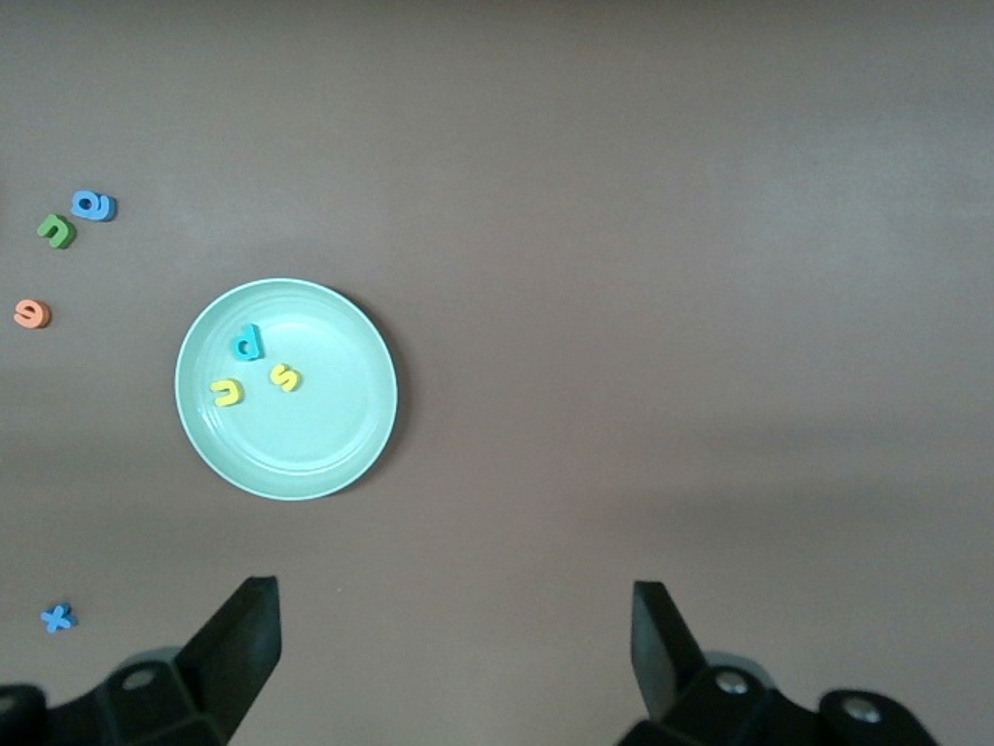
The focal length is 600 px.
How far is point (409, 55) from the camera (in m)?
0.52
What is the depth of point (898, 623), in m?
0.56
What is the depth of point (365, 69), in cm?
51.9
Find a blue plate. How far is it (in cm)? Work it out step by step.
Location: (298, 443)
Opposite edges: (286, 278), (286, 499)
Span in pixels = 499 - 278 = 221 px
Physical span ≈ 19.8 cm
Depth = focal length * physical span / span in pixels = 600 * 19.8 / 221 = 53.8 cm
